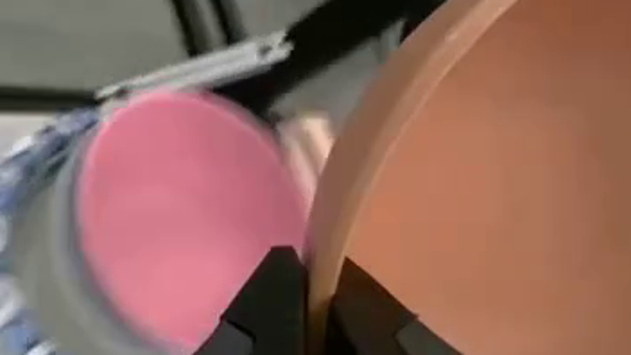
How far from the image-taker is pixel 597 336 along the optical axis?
0.495 feet

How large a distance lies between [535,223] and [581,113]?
0.087 feet

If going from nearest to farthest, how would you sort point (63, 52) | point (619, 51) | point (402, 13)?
point (619, 51), point (402, 13), point (63, 52)

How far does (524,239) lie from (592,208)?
1.9cm

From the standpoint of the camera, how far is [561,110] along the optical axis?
136 millimetres

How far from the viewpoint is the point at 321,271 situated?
0.084m

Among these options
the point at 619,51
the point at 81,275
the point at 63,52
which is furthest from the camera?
the point at 63,52

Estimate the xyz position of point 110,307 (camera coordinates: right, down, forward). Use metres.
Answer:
(-0.100, 0.064, 0.271)

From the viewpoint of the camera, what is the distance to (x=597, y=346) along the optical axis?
0.495 feet

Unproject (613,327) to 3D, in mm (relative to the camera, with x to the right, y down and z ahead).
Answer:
(72, 37, 152)

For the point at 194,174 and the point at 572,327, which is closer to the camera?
the point at 572,327

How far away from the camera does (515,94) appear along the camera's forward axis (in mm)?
126

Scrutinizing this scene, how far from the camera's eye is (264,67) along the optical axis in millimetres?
447

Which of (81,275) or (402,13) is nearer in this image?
(81,275)

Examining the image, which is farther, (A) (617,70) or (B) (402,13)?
(B) (402,13)

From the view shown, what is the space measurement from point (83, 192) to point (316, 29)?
22.8 centimetres

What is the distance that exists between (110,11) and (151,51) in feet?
0.512

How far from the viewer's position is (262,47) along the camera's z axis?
44.5 centimetres

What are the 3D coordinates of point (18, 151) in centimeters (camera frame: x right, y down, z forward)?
(-16.1, -1.4, 29.4)

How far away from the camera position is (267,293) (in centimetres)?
8.3

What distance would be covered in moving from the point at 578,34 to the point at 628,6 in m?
0.010

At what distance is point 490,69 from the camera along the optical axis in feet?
0.388
